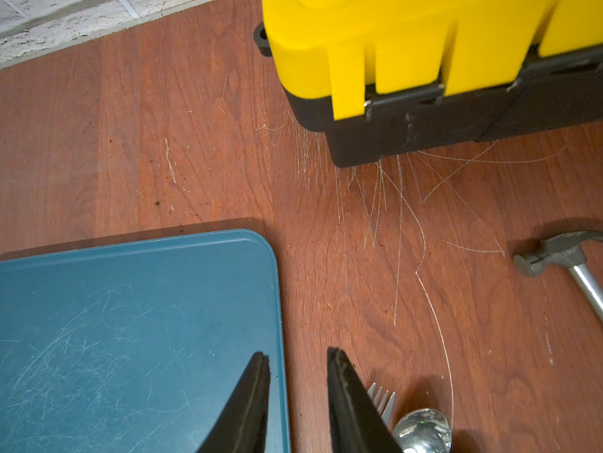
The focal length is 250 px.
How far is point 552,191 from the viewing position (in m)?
0.198

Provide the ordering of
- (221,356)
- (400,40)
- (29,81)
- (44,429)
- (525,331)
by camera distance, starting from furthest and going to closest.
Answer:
(29,81), (44,429), (221,356), (525,331), (400,40)

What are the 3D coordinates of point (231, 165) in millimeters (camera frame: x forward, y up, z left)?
(261, 59, 73)

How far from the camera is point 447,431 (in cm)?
17.7

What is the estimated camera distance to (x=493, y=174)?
0.686ft

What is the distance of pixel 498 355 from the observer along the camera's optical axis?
0.621 ft

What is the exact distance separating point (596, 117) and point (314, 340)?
0.267m

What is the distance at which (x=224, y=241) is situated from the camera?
0.814 ft

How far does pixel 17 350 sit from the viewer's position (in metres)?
0.271

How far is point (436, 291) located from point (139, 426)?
11.24 inches

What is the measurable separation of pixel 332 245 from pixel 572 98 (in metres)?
0.175

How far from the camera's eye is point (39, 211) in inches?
11.94

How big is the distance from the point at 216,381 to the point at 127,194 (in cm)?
20.7

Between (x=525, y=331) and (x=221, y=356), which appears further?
(x=221, y=356)

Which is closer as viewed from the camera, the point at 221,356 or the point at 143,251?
the point at 221,356

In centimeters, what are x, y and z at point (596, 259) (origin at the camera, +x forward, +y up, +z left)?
(18.6, -2.2, -21.8)

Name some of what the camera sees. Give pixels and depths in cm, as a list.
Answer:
- blue tray (108, 313): 25.8 cm

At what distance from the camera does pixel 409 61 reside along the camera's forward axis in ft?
0.291
